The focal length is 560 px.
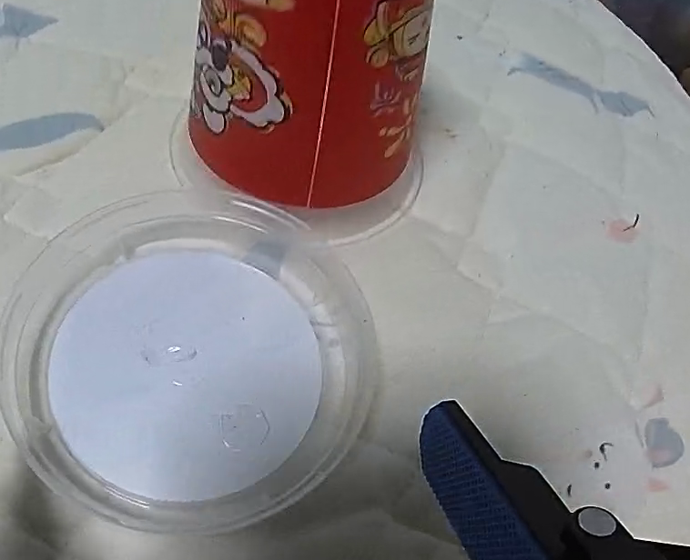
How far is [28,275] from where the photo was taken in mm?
149

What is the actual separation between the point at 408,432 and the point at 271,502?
0.135 ft

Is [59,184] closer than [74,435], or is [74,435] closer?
[74,435]

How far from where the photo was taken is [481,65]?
0.828 feet

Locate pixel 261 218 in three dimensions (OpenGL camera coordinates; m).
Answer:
(-0.026, 0.020, -0.177)

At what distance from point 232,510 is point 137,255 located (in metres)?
0.082

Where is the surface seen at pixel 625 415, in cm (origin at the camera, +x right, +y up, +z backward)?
(9.5, -4.4, -16.6)

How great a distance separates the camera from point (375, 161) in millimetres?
162

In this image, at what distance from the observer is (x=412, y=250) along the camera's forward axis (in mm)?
183

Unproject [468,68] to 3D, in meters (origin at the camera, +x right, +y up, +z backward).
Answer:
(0.062, 0.097, -0.248)

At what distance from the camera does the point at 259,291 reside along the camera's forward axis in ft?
0.535

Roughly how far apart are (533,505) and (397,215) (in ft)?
0.396

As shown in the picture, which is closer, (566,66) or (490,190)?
(490,190)

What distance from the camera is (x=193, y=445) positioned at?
5.31 inches

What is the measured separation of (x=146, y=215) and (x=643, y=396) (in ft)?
0.585

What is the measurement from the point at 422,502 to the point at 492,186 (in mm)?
119

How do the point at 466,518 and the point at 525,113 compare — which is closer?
the point at 466,518

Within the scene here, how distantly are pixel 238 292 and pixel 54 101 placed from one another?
0.375ft

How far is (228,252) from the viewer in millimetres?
168

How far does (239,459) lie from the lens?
0.445 feet

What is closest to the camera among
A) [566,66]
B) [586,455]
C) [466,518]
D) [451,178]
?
[466,518]

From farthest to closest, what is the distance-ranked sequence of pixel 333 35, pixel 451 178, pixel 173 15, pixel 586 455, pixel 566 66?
1. pixel 566 66
2. pixel 173 15
3. pixel 451 178
4. pixel 586 455
5. pixel 333 35

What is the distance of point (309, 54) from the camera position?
12.8cm
